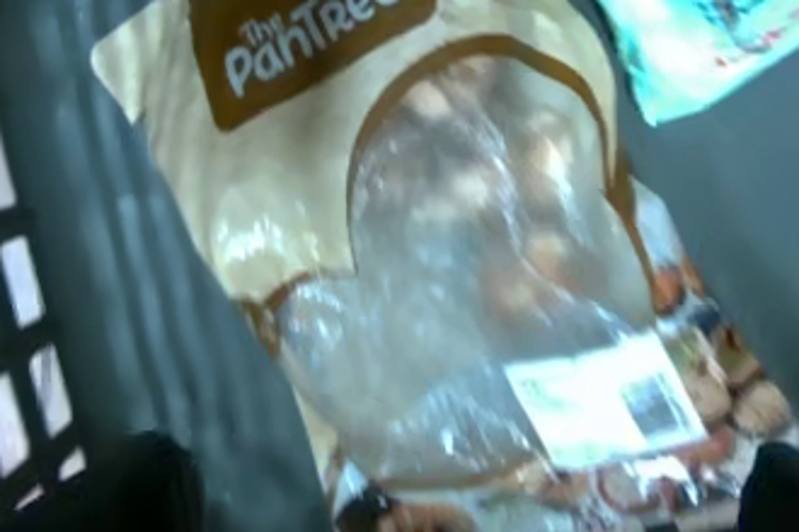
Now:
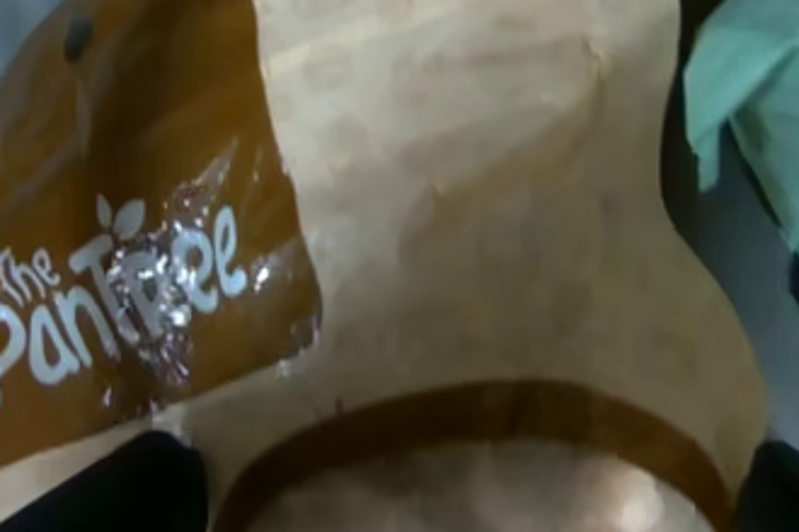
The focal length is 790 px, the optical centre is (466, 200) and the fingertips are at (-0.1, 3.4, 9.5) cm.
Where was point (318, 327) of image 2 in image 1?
[435, 9]
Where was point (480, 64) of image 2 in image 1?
out of view
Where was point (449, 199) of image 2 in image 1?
out of view
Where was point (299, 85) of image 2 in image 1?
out of view
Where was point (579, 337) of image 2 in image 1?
[532, 27]
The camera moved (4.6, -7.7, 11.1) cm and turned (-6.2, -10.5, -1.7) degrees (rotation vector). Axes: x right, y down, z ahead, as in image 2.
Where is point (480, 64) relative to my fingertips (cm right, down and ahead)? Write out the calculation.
Same point in image 1: out of view, so can't triangulate
Estimated depth ≈ 8.3 cm
Right of the camera = (x - centre x) * depth / focal length = (480 - 466) * 8.3 / 790 = 0.1 cm
Down from the camera = (y - centre y) * depth / focal length = (64 - 200) * 8.3 / 790 = -1.4 cm
From the fingertips = (right, down, depth) - fingertips = (0.1, -1.4, 8.3) - (-0.1, 3.4, 9.5) = (0.2, -4.8, -1.2) cm
Would closing now pinch that exact spot? no
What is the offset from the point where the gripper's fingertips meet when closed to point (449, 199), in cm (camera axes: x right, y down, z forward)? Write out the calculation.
Same point in image 1: out of view, so can't triangulate
Estimated depth ≈ 8.1 cm
Right of the camera = (x - centre x) * depth / focal length = (449 - 466) * 8.1 / 790 = -0.2 cm
Down from the camera = (y - centre y) * depth / focal length = (199 - 200) * 8.1 / 790 = 0.0 cm
From the fingertips = (right, down, depth) - fingertips = (-0.2, 0.0, 8.1) - (-0.1, 3.4, 9.5) = (-0.1, -3.4, -1.4) cm
Would closing now pinch that exact spot? no
